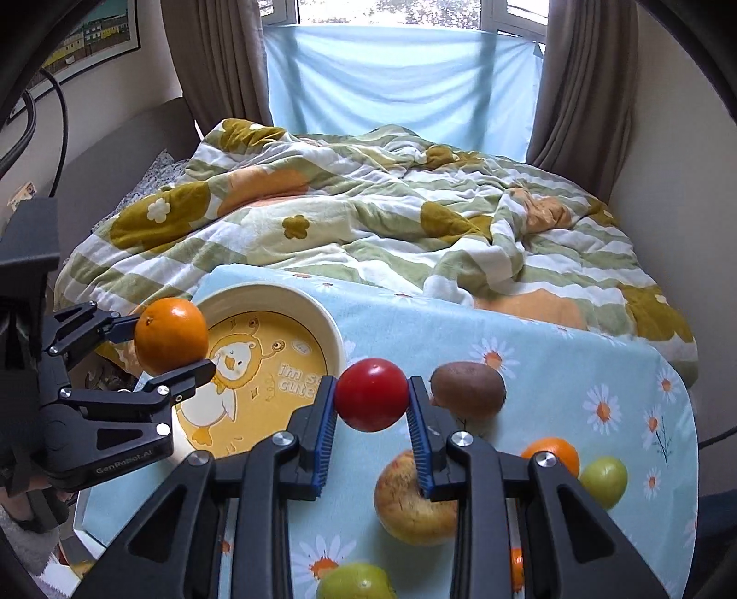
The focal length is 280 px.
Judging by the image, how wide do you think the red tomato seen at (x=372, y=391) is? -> Around 3.0 cm, I'd say.
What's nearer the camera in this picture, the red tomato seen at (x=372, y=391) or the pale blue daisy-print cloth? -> Pretty sure it's the red tomato.
